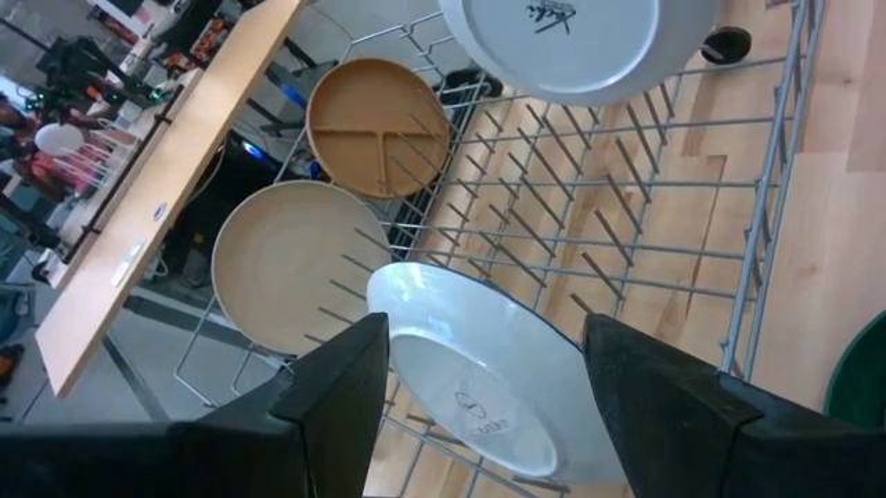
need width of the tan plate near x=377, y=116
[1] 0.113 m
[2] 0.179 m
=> [2]
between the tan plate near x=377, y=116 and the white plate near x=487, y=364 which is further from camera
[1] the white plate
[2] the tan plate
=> [2]
